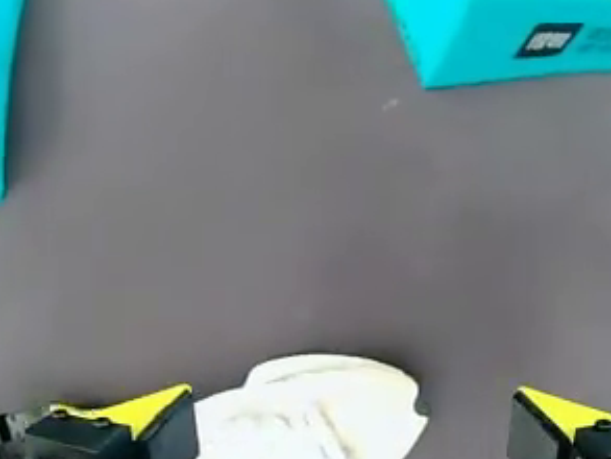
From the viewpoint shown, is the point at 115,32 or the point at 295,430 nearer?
the point at 295,430

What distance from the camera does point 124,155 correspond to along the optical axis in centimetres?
35.9

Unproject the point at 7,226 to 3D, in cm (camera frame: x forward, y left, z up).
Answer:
(34.3, 28.1, 0.4)

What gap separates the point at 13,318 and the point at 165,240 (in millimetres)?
166

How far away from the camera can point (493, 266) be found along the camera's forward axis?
0.34 m

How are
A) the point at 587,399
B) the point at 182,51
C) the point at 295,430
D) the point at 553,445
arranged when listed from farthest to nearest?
the point at 182,51 > the point at 587,399 > the point at 295,430 > the point at 553,445

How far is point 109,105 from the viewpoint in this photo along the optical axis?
37.0 cm

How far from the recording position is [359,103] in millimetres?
372

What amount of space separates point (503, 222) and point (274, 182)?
7.74 inches

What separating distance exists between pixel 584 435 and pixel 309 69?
0.37m

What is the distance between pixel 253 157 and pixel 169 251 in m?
0.10

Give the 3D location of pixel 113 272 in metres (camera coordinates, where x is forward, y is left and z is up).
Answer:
(0.336, 0.158, -0.034)

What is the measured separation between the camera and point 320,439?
0.23 m

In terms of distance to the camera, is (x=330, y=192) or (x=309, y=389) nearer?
(x=309, y=389)

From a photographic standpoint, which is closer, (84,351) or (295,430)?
(295,430)

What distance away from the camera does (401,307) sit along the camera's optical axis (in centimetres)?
33.2

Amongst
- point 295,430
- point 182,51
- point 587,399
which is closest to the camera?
point 295,430

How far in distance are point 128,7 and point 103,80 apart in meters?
0.09

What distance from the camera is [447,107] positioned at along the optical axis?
0.37 m

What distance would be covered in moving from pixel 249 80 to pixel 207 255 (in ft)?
0.52

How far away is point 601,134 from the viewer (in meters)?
0.37

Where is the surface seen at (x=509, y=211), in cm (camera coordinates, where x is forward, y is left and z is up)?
(35.1, -17.6, 1.6)

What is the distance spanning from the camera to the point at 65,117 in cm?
36.7
